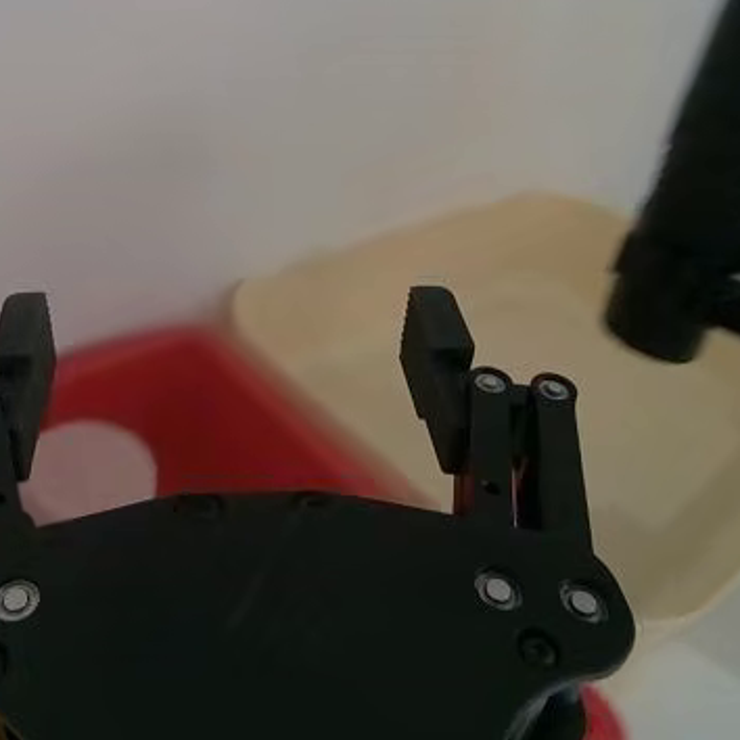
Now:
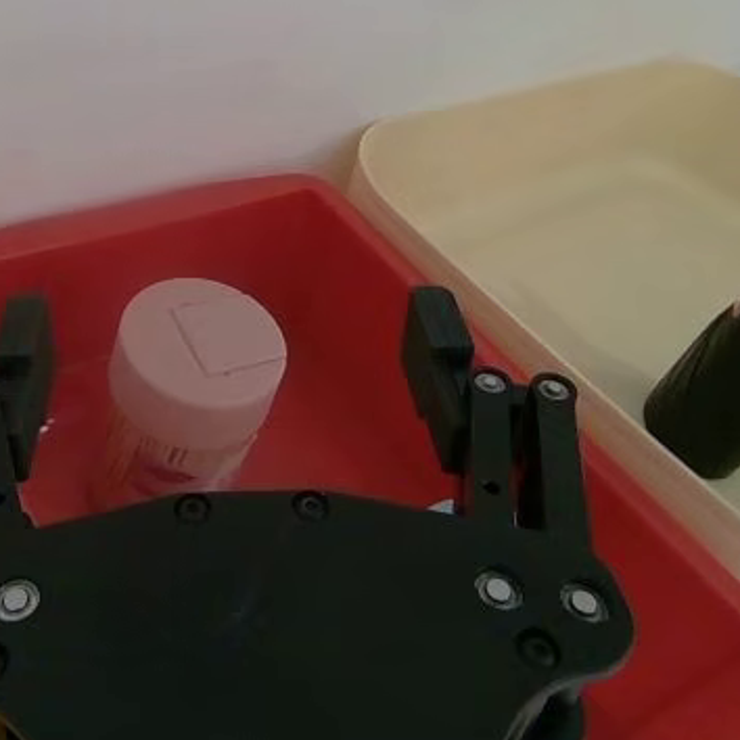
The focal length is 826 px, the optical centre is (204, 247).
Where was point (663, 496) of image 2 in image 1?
hidden
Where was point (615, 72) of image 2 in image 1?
[478, 208]
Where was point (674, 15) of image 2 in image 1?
[522, 156]
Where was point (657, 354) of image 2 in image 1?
hidden
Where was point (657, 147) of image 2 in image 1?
[532, 267]
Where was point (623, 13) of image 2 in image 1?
[472, 161]
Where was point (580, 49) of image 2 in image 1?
[438, 194]
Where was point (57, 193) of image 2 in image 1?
out of view
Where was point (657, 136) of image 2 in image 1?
[530, 258]
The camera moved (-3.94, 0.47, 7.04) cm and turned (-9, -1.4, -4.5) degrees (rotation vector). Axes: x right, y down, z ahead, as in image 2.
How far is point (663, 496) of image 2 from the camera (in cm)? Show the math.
In image 1: hidden, so can't triangulate
Estimated depth ~ 25.8 cm
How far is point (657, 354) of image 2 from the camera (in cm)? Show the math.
In image 1: hidden, so can't triangulate
Estimated depth ~ 45.4 cm
